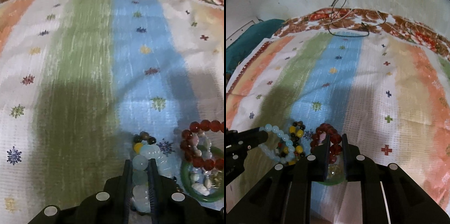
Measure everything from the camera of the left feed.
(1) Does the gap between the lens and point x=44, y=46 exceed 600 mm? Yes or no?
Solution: no
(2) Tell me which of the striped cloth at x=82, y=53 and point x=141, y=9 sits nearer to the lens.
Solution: the striped cloth at x=82, y=53
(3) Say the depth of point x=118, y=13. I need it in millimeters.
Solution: about 323 mm
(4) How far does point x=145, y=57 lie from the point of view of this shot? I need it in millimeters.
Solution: about 258 mm
